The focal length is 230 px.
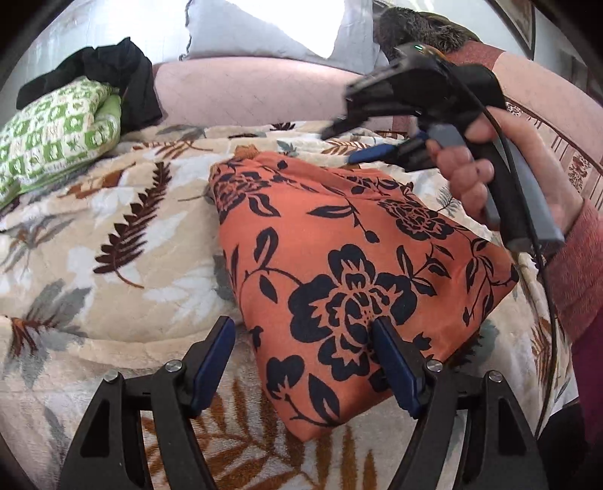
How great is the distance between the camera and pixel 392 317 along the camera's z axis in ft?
0.395

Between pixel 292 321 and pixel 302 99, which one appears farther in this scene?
pixel 302 99

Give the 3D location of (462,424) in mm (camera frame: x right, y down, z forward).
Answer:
(126, 129, 111)

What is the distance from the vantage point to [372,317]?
116 mm

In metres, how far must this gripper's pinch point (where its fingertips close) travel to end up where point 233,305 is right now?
0.069

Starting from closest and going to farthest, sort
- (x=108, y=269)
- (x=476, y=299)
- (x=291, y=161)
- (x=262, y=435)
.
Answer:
1. (x=262, y=435)
2. (x=476, y=299)
3. (x=108, y=269)
4. (x=291, y=161)

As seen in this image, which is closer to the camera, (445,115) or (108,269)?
(445,115)

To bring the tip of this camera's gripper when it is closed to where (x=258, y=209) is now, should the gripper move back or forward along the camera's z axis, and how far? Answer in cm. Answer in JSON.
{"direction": "forward", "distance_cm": 2.9}

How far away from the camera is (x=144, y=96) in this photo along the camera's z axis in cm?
30.6

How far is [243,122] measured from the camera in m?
0.430

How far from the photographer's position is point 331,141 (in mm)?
445

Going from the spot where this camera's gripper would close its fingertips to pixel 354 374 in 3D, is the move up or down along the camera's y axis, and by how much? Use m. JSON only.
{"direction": "down", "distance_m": 0.019}

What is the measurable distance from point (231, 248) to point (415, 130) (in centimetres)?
72.7

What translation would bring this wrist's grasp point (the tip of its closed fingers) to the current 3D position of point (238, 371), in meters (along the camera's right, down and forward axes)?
(-0.041, 0.039, 0.005)

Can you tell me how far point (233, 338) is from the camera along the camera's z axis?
0.111 meters

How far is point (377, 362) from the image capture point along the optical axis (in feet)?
0.335

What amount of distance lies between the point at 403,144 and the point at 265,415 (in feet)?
0.889

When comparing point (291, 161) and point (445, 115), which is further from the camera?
point (291, 161)

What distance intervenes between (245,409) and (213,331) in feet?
0.210

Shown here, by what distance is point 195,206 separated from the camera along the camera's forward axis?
0.249m

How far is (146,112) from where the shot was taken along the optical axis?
31.9 cm

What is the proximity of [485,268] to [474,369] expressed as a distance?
98mm

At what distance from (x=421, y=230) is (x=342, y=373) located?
0.432 ft

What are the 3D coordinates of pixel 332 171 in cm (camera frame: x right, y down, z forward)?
(4.2, -11.6, 28.9)

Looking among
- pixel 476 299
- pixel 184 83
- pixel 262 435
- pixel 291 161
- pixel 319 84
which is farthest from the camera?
pixel 319 84

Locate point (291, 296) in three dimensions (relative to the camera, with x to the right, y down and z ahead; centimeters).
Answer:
(-0.5, 1.9, 11.7)

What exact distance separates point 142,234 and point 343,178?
239 mm
